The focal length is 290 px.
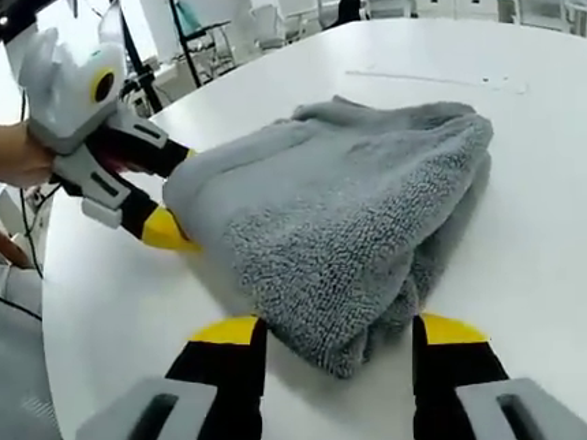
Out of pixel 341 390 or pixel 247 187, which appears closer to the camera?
pixel 341 390

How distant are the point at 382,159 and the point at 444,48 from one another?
47.6 cm

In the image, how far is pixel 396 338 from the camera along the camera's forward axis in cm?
13.1

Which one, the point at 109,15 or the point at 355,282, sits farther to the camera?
the point at 109,15

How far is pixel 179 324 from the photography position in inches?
7.08

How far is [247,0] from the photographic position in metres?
3.96

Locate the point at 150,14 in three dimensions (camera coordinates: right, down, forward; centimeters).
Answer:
(-245.3, -317.0, 336.9)

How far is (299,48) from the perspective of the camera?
0.73 metres

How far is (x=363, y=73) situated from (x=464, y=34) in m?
0.34

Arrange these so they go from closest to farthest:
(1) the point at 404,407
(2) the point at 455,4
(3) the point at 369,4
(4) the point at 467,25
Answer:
1. (1) the point at 404,407
2. (4) the point at 467,25
3. (2) the point at 455,4
4. (3) the point at 369,4

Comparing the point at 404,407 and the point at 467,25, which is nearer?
the point at 404,407

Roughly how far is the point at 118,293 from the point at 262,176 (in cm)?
17.5

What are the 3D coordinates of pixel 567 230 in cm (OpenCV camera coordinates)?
(17.4, 1.3, 12.4)

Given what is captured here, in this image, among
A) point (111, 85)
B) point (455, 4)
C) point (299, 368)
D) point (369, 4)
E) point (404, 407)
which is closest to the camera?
point (404, 407)

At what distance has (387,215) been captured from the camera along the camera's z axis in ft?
0.36

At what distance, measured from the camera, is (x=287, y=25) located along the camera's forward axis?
3140 mm

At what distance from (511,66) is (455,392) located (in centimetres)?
47.7

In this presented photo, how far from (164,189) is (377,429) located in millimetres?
209

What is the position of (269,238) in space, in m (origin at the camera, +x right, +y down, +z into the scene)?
(-0.011, 0.008, 0.128)

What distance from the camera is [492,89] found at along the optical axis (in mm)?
270

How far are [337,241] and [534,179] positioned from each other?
0.17 m

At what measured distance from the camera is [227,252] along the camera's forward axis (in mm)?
139

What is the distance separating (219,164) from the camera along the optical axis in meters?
0.20
